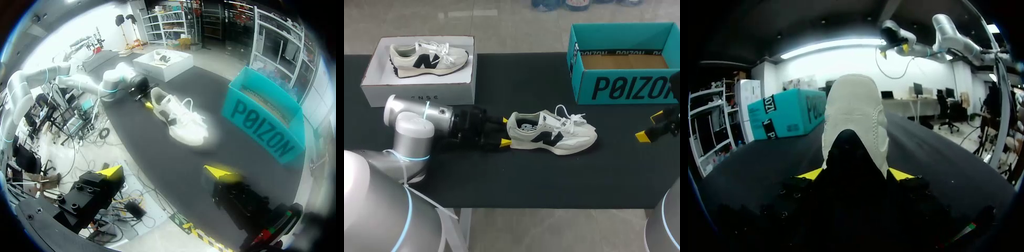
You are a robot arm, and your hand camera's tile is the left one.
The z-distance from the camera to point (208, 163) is 35 cm.
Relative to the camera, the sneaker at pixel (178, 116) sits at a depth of 38 cm.
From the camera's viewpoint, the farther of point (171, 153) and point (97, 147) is point (97, 147).
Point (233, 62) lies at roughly 218 cm from the camera.
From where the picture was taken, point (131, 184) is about 96 cm away.
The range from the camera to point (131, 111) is 55 cm.
